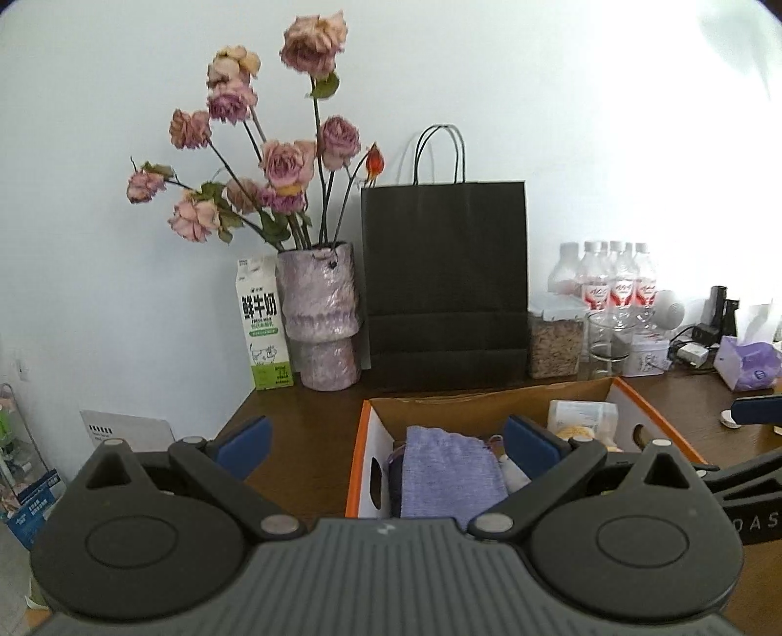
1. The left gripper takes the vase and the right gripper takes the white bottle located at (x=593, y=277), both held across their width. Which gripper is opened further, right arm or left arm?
left arm
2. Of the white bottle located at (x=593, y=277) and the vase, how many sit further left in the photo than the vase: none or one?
none
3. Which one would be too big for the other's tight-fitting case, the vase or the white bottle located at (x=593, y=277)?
the vase
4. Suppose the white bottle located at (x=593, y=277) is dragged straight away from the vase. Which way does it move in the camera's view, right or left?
right
